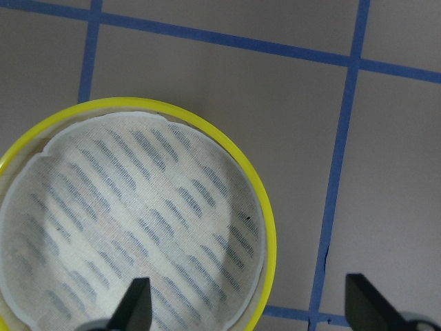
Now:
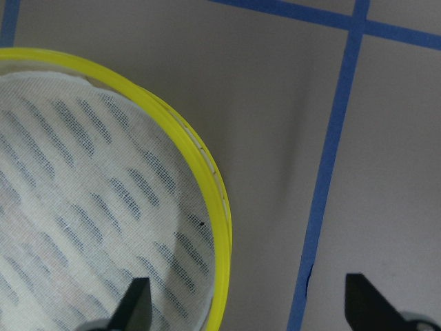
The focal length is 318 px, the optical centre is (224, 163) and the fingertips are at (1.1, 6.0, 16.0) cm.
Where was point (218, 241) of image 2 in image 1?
[267, 228]
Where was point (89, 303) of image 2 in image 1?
[165, 283]
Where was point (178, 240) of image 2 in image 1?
[230, 231]
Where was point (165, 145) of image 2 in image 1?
[219, 161]
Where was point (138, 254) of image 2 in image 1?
[201, 244]
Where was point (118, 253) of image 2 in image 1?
[186, 243]
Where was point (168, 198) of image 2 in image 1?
[222, 200]
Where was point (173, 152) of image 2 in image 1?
[225, 165]
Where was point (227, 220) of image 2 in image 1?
[271, 212]
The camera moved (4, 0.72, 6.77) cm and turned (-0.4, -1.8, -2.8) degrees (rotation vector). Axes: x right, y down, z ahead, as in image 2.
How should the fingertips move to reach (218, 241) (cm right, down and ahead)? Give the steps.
Same point in image 1: (267, 228)
Lens distortion: small
Corrected for the turn = (267, 228) rotated by (0.4, 1.8, 2.8) degrees = (274, 228)
Shift in x = 274 - 218 = 56 px
Pixels from centre = 274 - 224 = 50 px
Depth = (focal length · move right - pixels from centre · move ahead) / shift = (318 · 4 - 50 · 6.77) / 56 = (1272 - 338.5) / 56 = 933.5 / 56 = 16.7 cm
Right of the camera = (x - centre x) · depth / focal length = (218 - 224) · 16.7 / 318 = -0.3 cm
Down from the camera = (y - centre y) · depth / focal length = (241 - 163) · 16.7 / 318 = 4.1 cm
Offset = (right, down, depth) - fingertips = (-0.3, 4.1, 16.7) - (1.1, 6.0, 16.0) = (-1.4, -1.9, 0.7) cm
Between the fingers? no
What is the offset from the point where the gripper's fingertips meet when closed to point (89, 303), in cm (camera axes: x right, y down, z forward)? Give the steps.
Same point in image 1: (165, 283)
Lens distortion: small
Corrected for the turn = (165, 283) rotated by (0.4, 1.8, 2.8) degrees = (170, 277)
Shift in x = 170 - 89 = 81 px
Pixels from centre = 170 - 224 = -54 px
Depth = (focal length · move right - pixels from centre · move ahead) / shift = (318 · 4 - (-54) · 6.77) / 81 = (1272 - (-365.58)) / 81 = 1637.58 / 81 = 20.2 cm
Right of the camera = (x - centre x) · depth / focal length = (89 - 224) · 20.2 / 318 = -8.6 cm
Down from the camera = (y - centre y) · depth / focal length = (303 - 163) · 20.2 / 318 = 8.9 cm
Offset = (right, down, depth) - fingertips = (-8.6, 8.9, 20.2) - (1.1, 6.0, 16.0) = (-9.7, 2.9, 4.2) cm
Between the fingers? no
